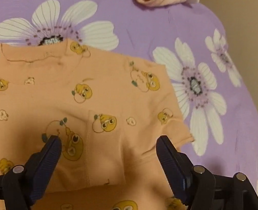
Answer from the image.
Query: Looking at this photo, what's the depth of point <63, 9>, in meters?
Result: 0.234 meters
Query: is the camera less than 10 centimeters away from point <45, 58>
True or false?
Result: False
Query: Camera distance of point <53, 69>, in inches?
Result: 7.4 inches
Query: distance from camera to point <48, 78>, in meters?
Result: 0.180 meters
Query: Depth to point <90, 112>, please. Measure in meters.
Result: 0.186 meters
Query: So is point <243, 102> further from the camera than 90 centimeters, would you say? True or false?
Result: False
